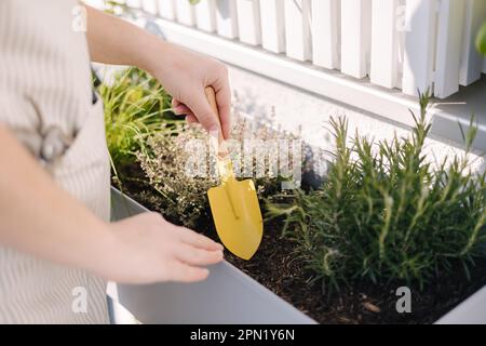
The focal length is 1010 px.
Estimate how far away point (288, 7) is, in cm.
155.7
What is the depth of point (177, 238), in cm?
117.0
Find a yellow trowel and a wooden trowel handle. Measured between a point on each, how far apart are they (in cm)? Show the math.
Yellow trowel: pixel (233, 203), depth ≈ 140.8 cm
Wooden trowel handle: pixel (215, 110), depth ≈ 143.2 cm
Gap in the image plane ≈ 13.3 cm
Depth gap = 143.2 − 140.8 = 2.4 cm
Distance = √(gap in the image plane² + depth gap²) = √(13.3² + 2.4²) = 13.5 cm
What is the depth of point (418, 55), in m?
1.389
